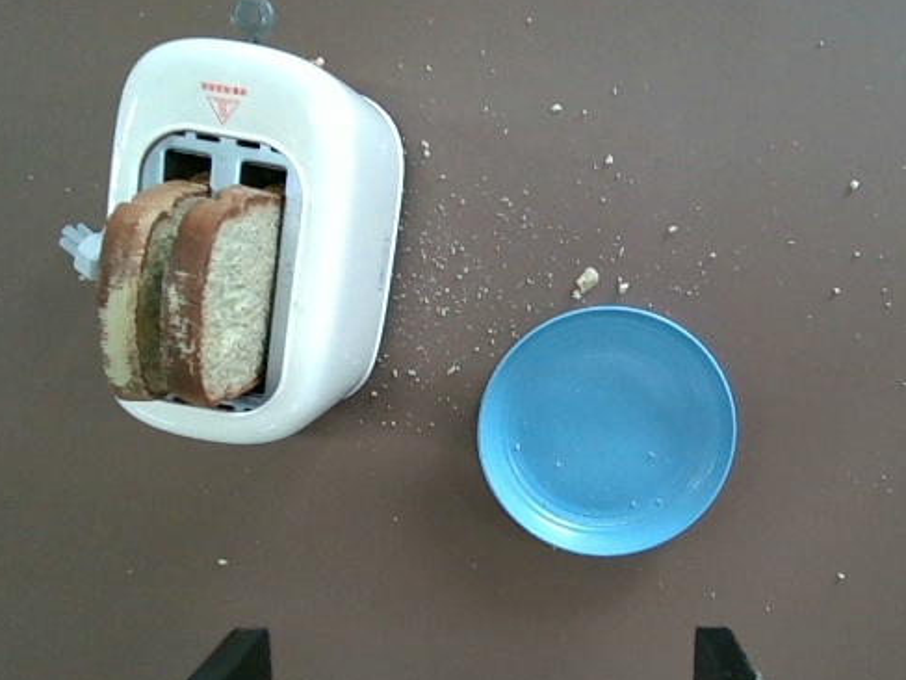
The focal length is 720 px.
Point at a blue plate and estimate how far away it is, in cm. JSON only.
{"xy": [608, 431], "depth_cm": 56.6}
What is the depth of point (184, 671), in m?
0.61
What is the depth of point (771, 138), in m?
0.53
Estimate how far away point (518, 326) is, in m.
0.56
